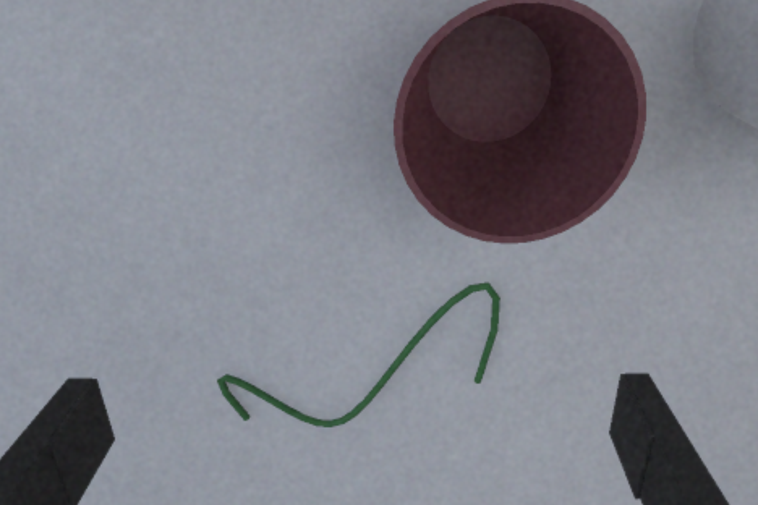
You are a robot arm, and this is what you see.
To reach the cup seen at 520,117, the hand has to go right.
Aligning the claw with pixel 418,437 in the gripper frame takes 0.5 in to the right and 7.5 in down.
The lateral and vertical move bringing the gripper in line with pixel 731,26 is 5.5 in to the right and 2.1 in up.
The remaining forward travel before the fingers are even with the cup seen at 520,117 is 7.4 in.
To be level with pixel 418,437, the gripper must still advance 7.6 in.
For the arm to point straight at the cup seen at 520,117, its up/down shift in the gripper's own frame is 0.4 in up.
